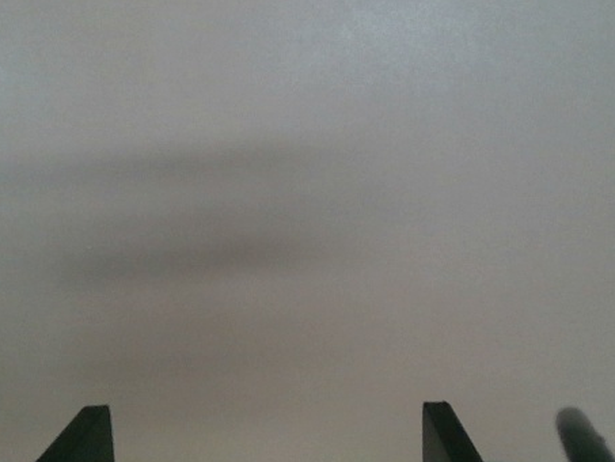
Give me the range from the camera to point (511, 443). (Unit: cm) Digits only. 65.2
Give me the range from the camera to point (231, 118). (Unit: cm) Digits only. 54.9
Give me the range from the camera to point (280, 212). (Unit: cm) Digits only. 57.6
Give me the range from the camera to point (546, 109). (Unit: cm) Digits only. 54.3
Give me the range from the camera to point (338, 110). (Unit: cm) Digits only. 54.6
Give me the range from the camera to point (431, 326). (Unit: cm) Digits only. 61.1
